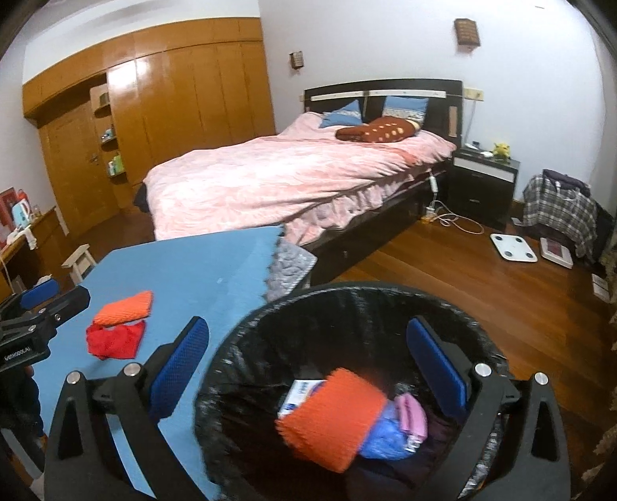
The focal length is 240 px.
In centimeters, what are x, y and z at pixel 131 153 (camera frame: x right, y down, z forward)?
(-219.6, -120.7, 224.1)

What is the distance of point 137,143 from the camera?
224.2cm

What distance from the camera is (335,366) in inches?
13.78

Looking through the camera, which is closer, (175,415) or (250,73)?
(175,415)

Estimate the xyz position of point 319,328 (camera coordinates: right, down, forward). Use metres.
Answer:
(0.016, 0.115, 0.347)

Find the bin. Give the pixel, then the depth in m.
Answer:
(347, 298), 0.344 m

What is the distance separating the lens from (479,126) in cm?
134.6

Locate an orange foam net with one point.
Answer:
[335,425]

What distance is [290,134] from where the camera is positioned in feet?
7.433

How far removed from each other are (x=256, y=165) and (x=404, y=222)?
924mm

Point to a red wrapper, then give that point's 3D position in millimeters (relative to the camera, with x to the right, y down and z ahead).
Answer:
(113,341), at (-326, 152, 286)

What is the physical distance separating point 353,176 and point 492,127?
136.5 cm

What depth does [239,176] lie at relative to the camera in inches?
36.48

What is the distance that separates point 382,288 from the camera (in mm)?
335

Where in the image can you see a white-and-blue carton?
(303,393)

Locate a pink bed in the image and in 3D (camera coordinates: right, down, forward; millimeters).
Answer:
(291,175), at (-65, -292, 914)

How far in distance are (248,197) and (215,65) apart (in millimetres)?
3019

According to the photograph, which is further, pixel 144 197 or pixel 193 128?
pixel 193 128

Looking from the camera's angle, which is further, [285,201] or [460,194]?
[460,194]

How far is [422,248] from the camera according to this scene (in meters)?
1.264

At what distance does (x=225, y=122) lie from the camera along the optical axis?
114.36 inches

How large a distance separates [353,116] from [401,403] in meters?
2.325
